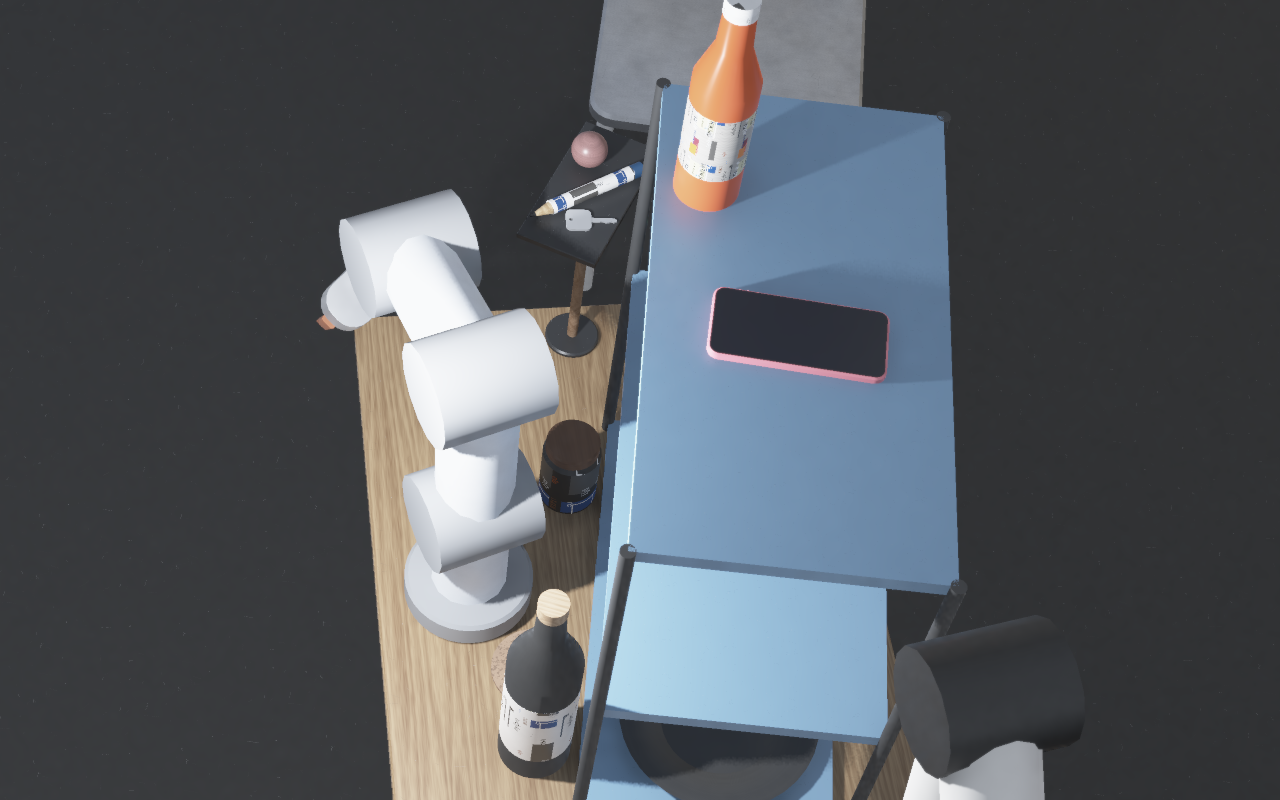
quick check: the ball at (589, 149) or the phone at (798, 335) closer to cam?
A: the ball
B: the phone
B

In this image, is the marker at (590, 190) over 1.2m away from the camera?
A: Yes
B: No
A

At what distance from the camera does the bottle at (541, 692) appear?
A: 8.53m
B: 3.17m
C: 5.20m
D: 1.93m
D

the depth at point (575, 470)?
A: 2.20m
B: 1.20m
A

Which is more close to camera, point (423, 277) or point (278, 413)?
A: point (278, 413)
B: point (423, 277)
B

Is distance camera to point (150, 304) smaller than 5.4m?
A: No
B: Yes
B

Find the depth of point (728, 759).
A: 1.42m
B: 2.10m
B

